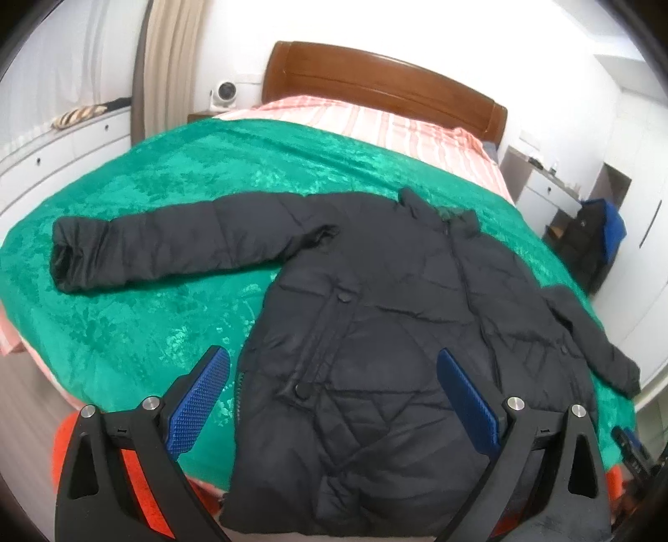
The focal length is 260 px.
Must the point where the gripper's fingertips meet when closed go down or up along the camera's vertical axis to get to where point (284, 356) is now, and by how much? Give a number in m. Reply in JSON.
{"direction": "down", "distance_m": 0.035}

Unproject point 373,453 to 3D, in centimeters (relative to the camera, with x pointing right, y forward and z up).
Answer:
(3.2, 15.8, -13.7)

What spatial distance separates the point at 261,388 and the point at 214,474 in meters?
0.088

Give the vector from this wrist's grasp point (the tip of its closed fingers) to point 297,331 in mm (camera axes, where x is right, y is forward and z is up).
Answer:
(-31, 97, -18)

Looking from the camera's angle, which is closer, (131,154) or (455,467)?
(455,467)

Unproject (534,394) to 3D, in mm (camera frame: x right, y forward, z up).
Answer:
(232, 199, -138)

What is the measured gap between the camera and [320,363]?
8.19 inches

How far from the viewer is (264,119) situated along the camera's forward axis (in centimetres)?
97.9

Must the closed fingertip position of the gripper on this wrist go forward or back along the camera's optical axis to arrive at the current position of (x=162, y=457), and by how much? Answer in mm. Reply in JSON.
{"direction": "back", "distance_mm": 89}

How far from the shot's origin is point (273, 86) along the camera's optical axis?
4.946 ft

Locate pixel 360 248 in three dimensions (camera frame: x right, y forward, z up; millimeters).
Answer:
(40, 352, 34)

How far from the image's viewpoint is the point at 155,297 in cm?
24.5

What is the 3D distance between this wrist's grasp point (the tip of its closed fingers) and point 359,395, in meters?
0.091

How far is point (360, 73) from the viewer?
4.548ft

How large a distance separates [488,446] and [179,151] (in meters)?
0.783

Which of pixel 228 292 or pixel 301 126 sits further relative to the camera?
pixel 301 126

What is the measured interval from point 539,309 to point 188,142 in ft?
3.197

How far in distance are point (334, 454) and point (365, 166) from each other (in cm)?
73.4

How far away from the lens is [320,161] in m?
0.672

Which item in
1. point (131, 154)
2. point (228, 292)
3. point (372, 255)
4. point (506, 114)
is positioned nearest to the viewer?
point (228, 292)

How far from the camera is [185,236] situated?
0.960 feet

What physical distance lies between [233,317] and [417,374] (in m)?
0.193

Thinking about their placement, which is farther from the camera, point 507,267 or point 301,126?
point 301,126

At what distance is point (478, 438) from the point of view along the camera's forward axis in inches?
2.40

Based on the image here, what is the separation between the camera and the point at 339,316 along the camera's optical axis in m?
0.252

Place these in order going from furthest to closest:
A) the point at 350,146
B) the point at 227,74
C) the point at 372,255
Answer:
1. the point at 227,74
2. the point at 350,146
3. the point at 372,255

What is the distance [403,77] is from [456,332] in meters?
1.839
